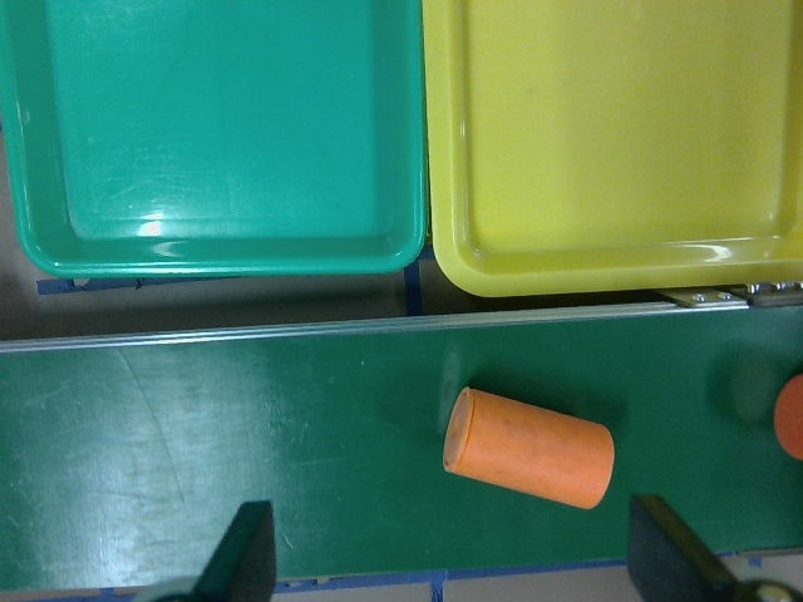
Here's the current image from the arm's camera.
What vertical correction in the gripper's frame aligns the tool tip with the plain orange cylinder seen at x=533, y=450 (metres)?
Down: 0.038 metres
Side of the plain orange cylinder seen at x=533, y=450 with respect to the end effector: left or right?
Right
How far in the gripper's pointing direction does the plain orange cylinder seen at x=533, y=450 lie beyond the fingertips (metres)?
0.146 metres
